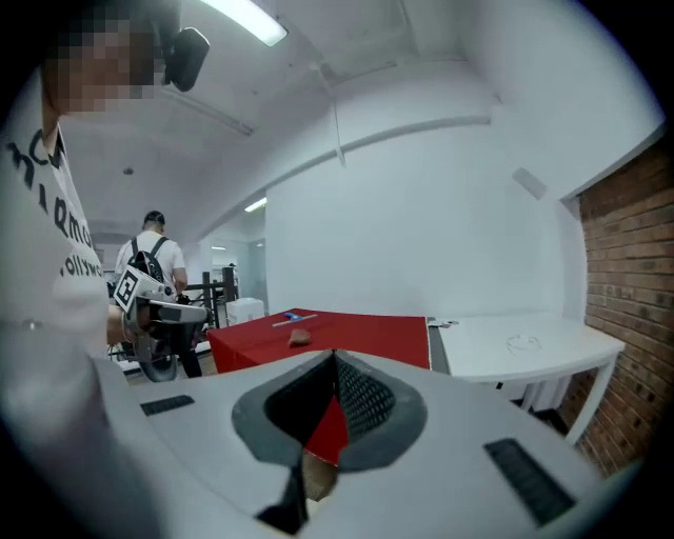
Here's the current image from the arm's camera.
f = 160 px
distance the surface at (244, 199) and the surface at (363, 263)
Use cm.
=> About 190.8 cm.
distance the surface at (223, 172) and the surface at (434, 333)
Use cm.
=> About 379.1 cm.
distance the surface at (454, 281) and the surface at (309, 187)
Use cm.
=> About 144.0 cm.
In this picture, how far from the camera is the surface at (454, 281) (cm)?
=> About 86.6 cm.
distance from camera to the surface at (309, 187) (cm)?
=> About 142.0 cm.
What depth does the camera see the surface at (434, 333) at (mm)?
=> About 695 mm.
